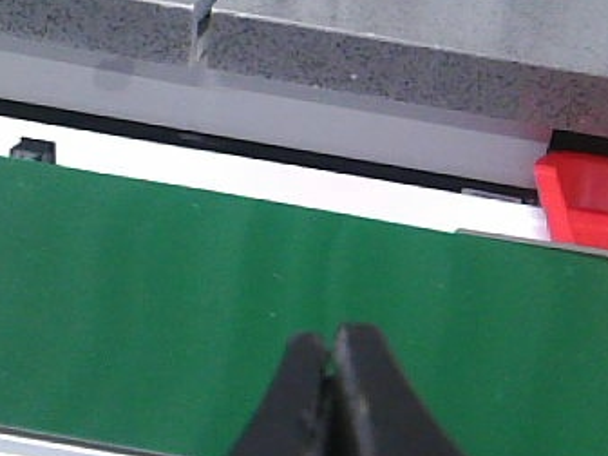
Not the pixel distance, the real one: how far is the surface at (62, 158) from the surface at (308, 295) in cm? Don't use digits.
Twenty-six centimetres

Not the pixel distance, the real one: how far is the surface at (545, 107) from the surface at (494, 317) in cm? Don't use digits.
Twenty-two centimetres

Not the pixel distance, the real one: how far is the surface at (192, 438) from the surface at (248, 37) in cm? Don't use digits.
Thirty-one centimetres

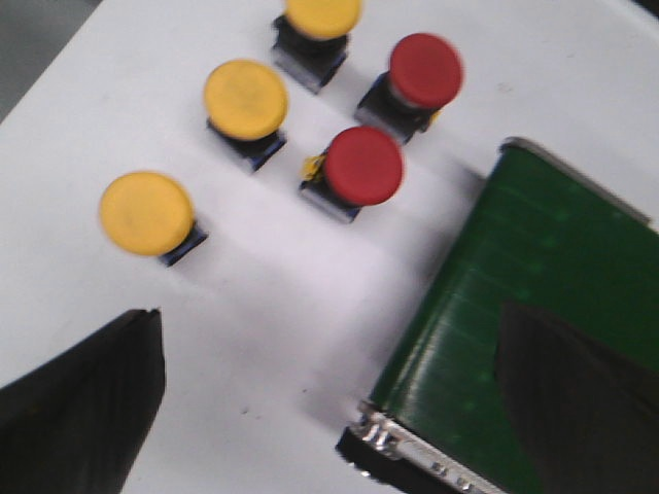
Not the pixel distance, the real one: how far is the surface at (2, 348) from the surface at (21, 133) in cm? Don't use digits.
Twelve centimetres

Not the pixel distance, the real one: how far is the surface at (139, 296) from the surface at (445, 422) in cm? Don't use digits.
Seventeen centimetres

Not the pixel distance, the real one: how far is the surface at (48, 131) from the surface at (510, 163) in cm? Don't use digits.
Twenty-five centimetres

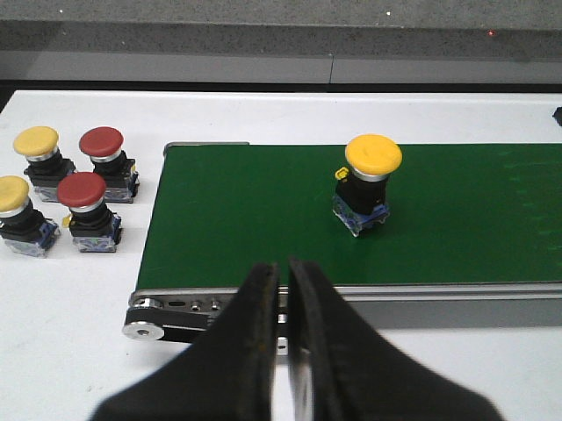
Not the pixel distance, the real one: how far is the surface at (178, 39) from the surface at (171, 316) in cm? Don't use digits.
Thirty-five centimetres

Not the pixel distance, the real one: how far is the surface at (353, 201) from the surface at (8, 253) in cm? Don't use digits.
Thirty-two centimetres

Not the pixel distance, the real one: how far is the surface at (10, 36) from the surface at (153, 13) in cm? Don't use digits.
Seventeen centimetres

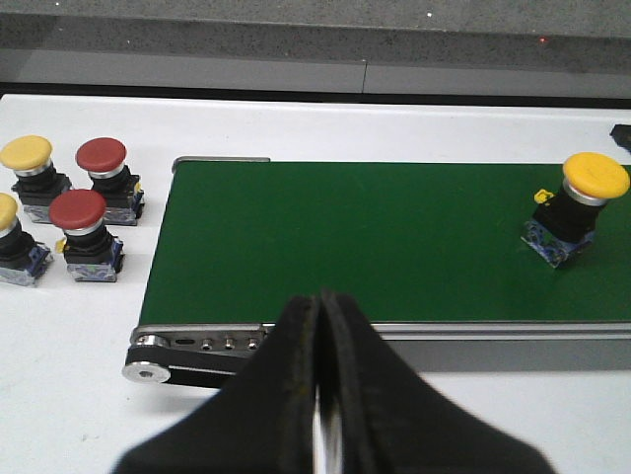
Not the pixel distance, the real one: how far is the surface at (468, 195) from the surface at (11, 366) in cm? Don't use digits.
Thirty-six centimetres

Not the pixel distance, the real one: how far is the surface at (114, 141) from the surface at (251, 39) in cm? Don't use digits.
Nineteen centimetres

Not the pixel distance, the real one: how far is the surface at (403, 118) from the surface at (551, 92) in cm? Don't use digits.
Eighteen centimetres

